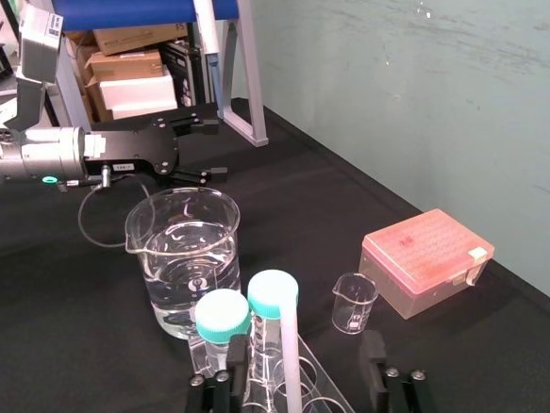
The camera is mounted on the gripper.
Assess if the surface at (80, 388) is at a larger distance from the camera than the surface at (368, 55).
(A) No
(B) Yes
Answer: A
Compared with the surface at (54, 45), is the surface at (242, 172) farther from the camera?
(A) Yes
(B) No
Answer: A
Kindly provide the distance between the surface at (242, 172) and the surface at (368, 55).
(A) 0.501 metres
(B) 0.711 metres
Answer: A
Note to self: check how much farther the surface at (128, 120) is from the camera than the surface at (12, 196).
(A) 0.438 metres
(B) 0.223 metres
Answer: B
